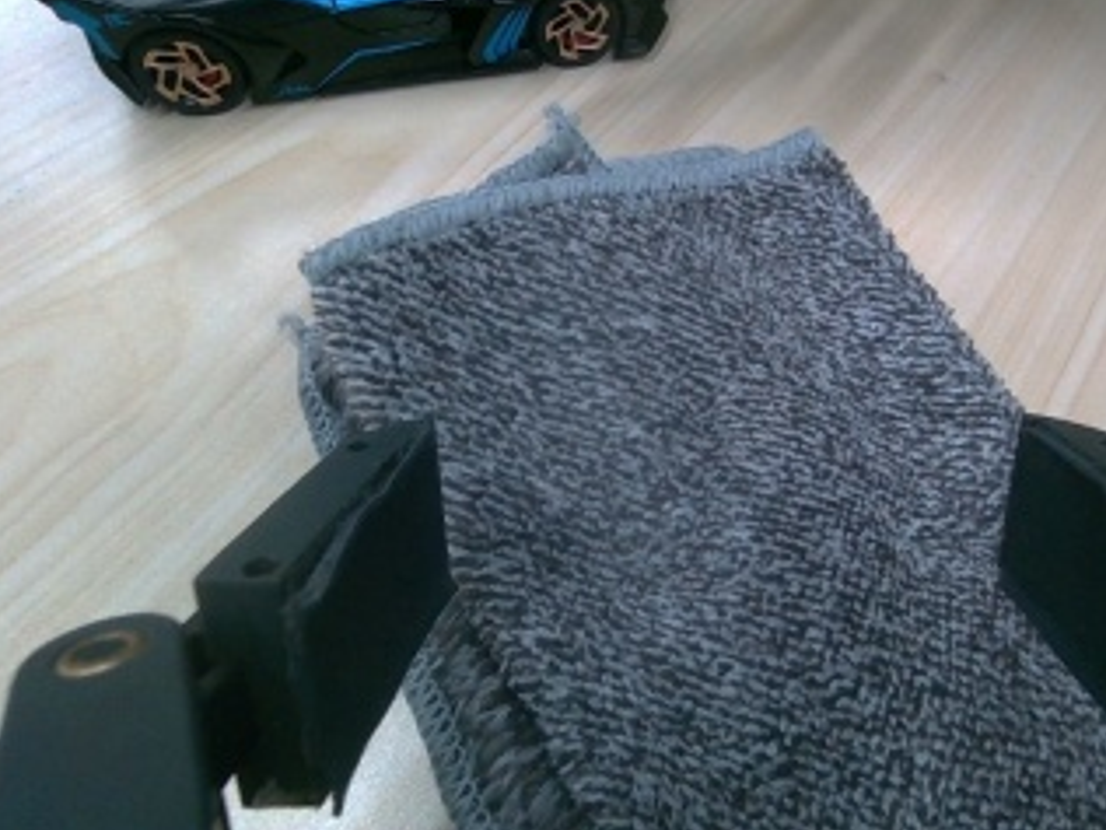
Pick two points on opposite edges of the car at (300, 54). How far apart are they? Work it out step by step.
True span ~ 12.8 cm
Edge pixels: (92, 54), (645, 54)
Span in pixels = 645 - 92 = 553 px
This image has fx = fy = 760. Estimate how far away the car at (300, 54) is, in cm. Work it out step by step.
Depth = focal length * true span / span in pixels = 760 * 12.8 / 553 = 17.6 cm
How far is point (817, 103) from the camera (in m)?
0.20
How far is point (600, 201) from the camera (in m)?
0.14
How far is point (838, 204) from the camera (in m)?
0.15
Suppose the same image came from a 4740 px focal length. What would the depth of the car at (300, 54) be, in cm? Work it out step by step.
Depth = focal length * true span / span in pixels = 4740 * 12.8 / 553 = 109.7 cm
